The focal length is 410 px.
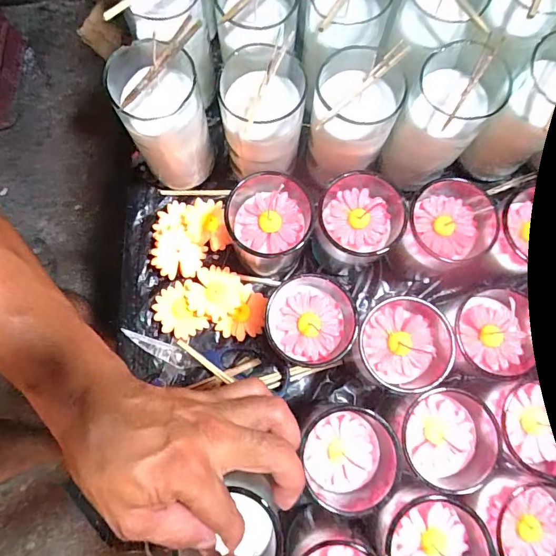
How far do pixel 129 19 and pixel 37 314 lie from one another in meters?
0.239

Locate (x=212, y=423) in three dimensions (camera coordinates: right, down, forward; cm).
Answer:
(-3.9, 8.7, 24.2)

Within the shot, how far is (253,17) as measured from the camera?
1.156ft

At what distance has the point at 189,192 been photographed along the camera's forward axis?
1.361ft

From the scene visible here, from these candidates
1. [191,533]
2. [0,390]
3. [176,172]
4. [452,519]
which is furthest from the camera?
[0,390]

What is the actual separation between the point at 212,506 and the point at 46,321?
0.491 feet

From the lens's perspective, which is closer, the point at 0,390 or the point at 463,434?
the point at 463,434

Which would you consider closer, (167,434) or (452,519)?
(167,434)

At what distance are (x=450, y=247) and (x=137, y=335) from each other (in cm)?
29.4

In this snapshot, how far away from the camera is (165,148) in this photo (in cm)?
33.5

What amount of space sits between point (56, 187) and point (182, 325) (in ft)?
3.290

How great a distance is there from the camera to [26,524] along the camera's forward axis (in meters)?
1.003

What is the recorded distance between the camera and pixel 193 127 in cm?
33.3

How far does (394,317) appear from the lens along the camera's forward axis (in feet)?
1.080

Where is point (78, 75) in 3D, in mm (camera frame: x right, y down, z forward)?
(-602, -613, 1224)

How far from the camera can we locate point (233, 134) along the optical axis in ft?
1.063

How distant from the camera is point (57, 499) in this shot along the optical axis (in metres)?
1.015

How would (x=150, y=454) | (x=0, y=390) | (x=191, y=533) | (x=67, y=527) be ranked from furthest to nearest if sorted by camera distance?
(x=0, y=390)
(x=67, y=527)
(x=191, y=533)
(x=150, y=454)

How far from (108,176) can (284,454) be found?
3.680 ft

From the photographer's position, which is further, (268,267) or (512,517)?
(268,267)

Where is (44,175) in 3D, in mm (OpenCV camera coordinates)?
(-674, -297, 1170)

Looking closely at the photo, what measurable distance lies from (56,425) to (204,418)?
87 mm

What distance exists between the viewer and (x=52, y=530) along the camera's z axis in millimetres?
1004
